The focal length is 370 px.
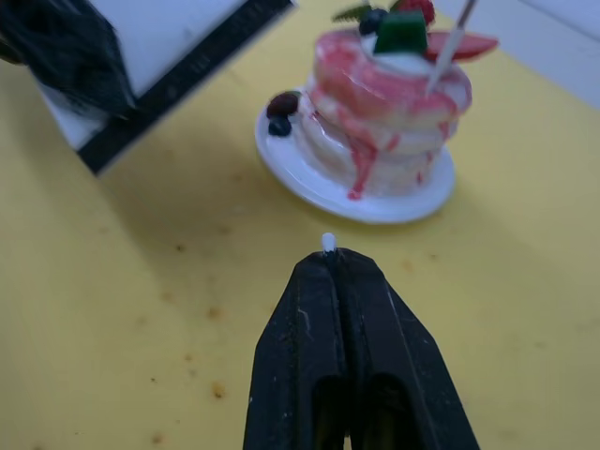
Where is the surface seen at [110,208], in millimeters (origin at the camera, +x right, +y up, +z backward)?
(-91, 10, -178)

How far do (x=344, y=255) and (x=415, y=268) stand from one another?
115 millimetres

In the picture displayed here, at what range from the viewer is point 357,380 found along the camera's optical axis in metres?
0.061

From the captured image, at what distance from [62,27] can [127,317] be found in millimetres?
105

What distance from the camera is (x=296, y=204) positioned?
0.204m

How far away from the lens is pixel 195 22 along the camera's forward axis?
0.116 m

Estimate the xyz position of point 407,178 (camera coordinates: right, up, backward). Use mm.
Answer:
(59, 28, -198)

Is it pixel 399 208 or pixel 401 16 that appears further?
pixel 399 208

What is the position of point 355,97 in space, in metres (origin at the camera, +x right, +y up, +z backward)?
(0.027, 0.061, -0.170)

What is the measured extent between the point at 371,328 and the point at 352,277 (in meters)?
0.015

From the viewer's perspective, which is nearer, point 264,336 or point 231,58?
point 264,336

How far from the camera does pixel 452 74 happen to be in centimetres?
17.2

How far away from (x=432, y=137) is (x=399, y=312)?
13.5 cm

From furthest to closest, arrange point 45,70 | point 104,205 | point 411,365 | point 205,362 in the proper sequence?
point 104,205
point 205,362
point 45,70
point 411,365

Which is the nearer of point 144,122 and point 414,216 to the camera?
point 144,122

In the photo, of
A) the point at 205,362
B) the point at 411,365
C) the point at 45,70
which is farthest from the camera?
the point at 205,362

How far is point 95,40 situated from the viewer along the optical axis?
0.358 feet

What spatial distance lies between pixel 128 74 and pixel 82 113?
21 mm

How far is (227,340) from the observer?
152 millimetres

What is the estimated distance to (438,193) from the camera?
212 mm

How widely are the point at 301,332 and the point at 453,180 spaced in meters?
0.184

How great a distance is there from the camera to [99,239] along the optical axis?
0.551 ft

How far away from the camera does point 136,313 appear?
0.151 meters
